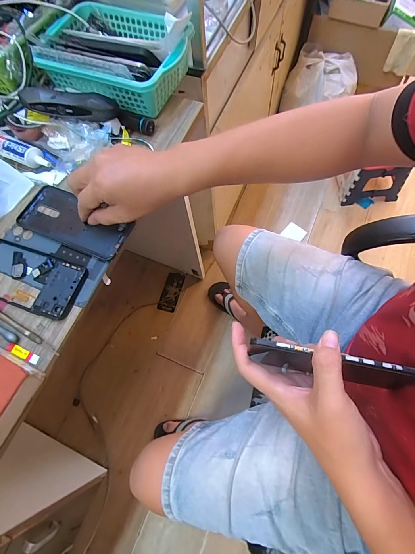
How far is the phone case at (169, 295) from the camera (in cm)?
117.9
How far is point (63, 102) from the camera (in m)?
0.43
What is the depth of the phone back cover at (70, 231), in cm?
41.8
